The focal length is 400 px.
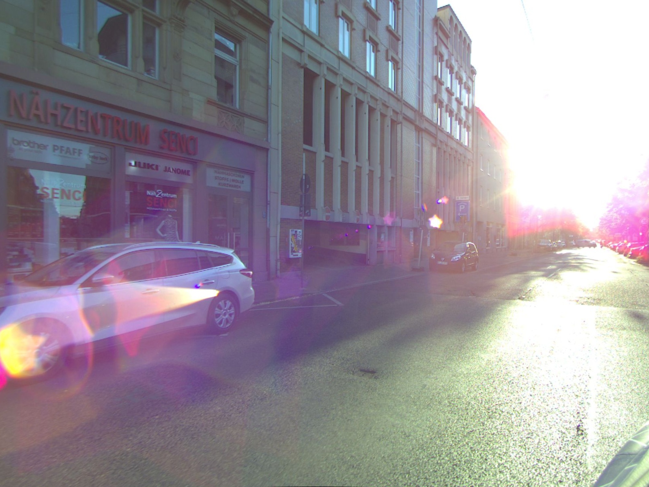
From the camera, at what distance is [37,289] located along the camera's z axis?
4.41 metres

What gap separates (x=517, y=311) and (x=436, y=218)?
21.3m

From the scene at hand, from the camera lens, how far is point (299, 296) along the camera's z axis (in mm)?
10890

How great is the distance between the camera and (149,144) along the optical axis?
33.2 feet

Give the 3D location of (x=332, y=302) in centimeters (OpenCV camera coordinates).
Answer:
(18, 133, 939)

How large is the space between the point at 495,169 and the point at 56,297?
1869 inches

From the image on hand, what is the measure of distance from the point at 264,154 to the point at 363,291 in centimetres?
575

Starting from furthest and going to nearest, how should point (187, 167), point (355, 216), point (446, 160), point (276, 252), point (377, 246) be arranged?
1. point (446, 160)
2. point (377, 246)
3. point (355, 216)
4. point (276, 252)
5. point (187, 167)

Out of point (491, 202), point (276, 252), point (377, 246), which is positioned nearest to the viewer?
point (276, 252)

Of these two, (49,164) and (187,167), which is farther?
(187,167)

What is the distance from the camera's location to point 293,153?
15.2m

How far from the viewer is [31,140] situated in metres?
8.15

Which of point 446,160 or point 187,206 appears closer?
point 187,206

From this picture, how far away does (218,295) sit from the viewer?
21.1 ft

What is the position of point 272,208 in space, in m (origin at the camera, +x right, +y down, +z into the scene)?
(-1.82, -1.20, 14.18)

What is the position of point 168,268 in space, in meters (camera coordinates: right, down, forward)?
(-2.26, 0.35, 5.79)

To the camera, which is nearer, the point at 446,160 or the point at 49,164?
the point at 49,164

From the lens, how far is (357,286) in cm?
1285

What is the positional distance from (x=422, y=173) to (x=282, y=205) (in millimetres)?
14764

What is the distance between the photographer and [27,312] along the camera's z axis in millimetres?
4169

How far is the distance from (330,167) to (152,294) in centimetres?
1312

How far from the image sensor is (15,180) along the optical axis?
10.6 meters

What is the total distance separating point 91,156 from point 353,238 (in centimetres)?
1747
